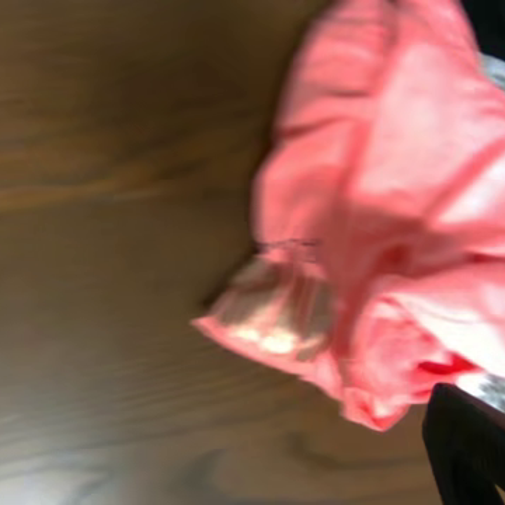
gripper lateral delta to the pink garment at (394, 296):
9.5 cm right
approach-axis distance from the fingertips to the pink garment at (394, 296):
12.2 cm
